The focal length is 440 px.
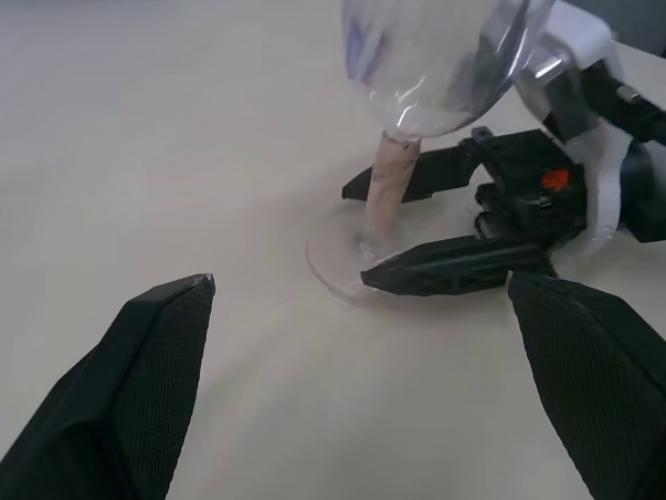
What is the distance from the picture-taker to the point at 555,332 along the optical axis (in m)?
0.083

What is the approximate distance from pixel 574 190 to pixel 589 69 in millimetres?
53

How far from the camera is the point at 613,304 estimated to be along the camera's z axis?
0.076 metres

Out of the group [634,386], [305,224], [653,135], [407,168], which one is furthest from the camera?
[305,224]

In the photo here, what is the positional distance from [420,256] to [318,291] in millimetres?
55

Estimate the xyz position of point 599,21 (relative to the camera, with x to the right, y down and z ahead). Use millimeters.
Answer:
(97, -84, 158)

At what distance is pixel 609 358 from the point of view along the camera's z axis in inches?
2.65

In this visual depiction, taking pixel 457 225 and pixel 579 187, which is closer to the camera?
pixel 579 187

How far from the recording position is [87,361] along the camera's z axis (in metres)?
0.064

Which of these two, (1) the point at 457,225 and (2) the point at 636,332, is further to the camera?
(1) the point at 457,225

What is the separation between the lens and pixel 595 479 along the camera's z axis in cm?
7.0

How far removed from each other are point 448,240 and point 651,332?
125mm

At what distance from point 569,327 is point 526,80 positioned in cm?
13.0

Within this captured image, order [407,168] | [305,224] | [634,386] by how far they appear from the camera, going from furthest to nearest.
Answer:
[305,224] > [407,168] > [634,386]

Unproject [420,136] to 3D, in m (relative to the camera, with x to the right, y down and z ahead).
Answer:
(0.032, -0.041, 0.159)

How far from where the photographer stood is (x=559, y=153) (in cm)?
20.5

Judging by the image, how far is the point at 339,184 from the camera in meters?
0.274

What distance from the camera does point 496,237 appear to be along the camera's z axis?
0.666 ft

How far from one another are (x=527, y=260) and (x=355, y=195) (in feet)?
0.323

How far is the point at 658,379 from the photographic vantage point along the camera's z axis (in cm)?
6.0

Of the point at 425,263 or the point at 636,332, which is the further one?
the point at 425,263

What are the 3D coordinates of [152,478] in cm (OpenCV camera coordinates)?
(-2.8, 3.5, 6.6)
